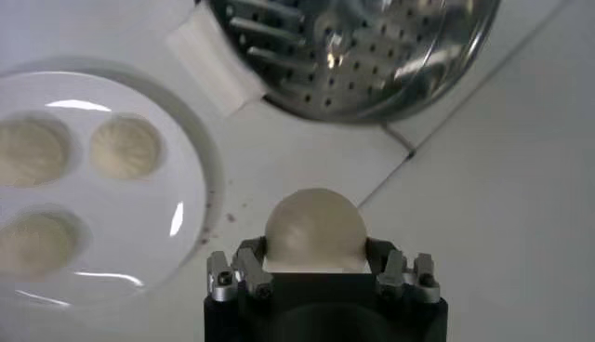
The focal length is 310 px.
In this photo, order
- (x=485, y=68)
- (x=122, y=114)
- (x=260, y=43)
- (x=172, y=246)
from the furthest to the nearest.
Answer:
(x=485, y=68), (x=172, y=246), (x=122, y=114), (x=260, y=43)

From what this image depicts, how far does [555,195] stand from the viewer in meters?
0.461

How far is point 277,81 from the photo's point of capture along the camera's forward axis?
333 mm

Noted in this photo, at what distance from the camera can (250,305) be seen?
0.457 ft

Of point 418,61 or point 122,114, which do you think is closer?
point 418,61

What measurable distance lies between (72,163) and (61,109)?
2.86 inches

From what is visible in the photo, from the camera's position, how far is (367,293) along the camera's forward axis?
0.150m

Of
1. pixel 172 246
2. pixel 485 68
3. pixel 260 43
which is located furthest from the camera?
pixel 485 68

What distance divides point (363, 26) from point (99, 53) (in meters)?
0.340

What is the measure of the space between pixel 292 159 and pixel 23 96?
36.4cm

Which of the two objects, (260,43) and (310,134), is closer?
(260,43)

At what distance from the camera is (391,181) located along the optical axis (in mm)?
532

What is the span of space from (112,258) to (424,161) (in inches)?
20.52

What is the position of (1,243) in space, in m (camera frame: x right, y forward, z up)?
(-0.399, 0.404, -0.094)

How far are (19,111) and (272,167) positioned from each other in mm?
339

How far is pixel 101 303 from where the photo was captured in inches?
18.54

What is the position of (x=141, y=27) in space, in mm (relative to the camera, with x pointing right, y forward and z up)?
(-213, 403, 193)

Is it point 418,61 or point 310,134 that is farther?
point 310,134

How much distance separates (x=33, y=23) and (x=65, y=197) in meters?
0.222

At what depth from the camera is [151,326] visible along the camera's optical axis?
0.506 meters

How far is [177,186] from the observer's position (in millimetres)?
451

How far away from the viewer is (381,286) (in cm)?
14.7

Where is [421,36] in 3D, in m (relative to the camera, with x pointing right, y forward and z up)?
(0.138, 0.346, 0.155)
